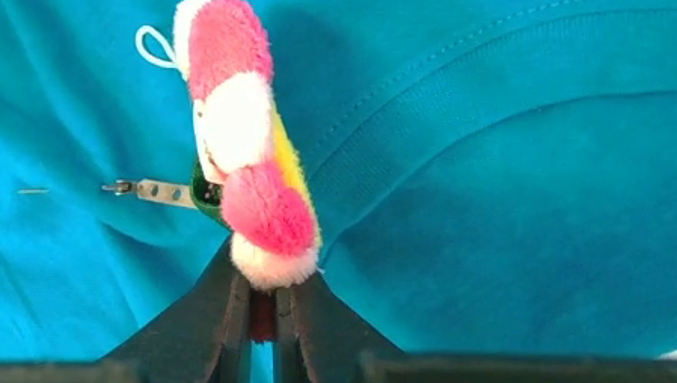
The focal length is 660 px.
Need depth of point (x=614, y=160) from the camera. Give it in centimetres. Roughly 14.1 centimetres.
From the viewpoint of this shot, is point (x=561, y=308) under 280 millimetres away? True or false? true
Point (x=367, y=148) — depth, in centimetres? 15.2 centimetres or so.
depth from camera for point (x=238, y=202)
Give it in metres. Maybe 0.102 metres.
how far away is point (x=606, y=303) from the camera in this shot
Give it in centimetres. Estimated at 14.9 centimetres.
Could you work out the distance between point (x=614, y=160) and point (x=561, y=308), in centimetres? Just about 3.5 centimetres.
